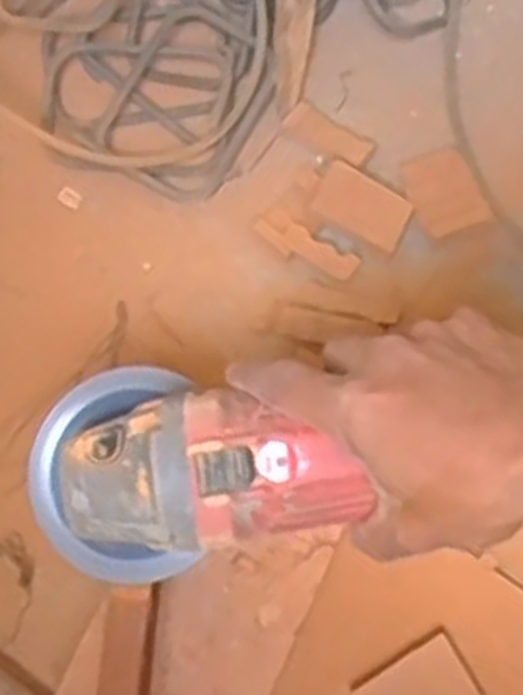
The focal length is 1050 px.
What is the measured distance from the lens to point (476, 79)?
2.415 ft

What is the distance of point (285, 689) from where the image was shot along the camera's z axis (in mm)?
631

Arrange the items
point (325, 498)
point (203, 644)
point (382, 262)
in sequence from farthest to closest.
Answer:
point (382, 262) > point (203, 644) > point (325, 498)

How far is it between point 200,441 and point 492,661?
26.8cm

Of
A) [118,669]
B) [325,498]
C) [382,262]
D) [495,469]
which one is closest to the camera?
[495,469]

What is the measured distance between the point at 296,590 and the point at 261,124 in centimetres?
31.3

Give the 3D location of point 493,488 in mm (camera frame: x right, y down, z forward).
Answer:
(88, 53, 401)

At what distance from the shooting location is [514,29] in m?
0.75

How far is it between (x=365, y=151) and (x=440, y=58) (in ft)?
0.32

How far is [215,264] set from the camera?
2.309 ft

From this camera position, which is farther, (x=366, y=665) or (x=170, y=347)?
(x=170, y=347)

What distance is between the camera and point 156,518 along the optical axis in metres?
0.46

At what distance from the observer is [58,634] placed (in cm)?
63.3

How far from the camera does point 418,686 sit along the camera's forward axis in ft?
1.98

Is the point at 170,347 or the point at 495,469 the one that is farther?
the point at 170,347

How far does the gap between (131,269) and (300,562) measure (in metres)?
0.23

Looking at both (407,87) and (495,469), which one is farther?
(407,87)

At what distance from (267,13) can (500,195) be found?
0.20 metres

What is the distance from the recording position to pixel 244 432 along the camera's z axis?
0.46 meters

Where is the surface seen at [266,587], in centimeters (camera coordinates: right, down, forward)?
(0.4, 12.8, 59.0)

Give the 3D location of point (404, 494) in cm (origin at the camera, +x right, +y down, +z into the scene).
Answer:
(5.7, 5.8, 42.4)

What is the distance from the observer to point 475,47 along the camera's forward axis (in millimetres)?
743

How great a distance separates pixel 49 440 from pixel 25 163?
0.886 ft
